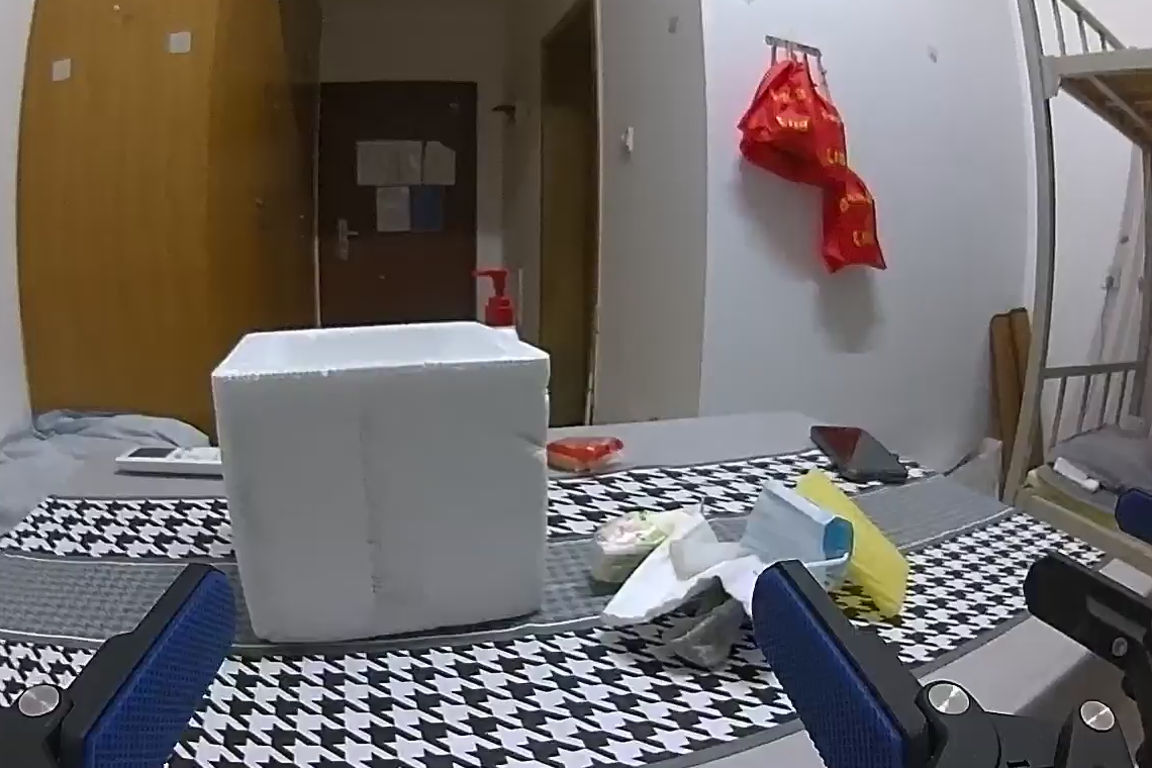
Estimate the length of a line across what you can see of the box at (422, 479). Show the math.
Real size ≈ 17.5 cm
Endpoints: (226, 489), (544, 474)
Size in the image = √((544 - 226)² + (489 - 474)²) = 318 px
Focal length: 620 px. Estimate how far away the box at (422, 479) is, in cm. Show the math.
Distance = focal length × real size / size in the image = 620 × 17.5 / 318 = 34.1 cm
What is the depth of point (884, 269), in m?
1.571
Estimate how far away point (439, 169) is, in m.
3.917
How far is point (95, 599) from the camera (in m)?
0.352
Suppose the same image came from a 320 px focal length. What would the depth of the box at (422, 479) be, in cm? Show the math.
Distance = focal length × real size / size in the image = 320 × 17.5 / 318 = 17.6 cm
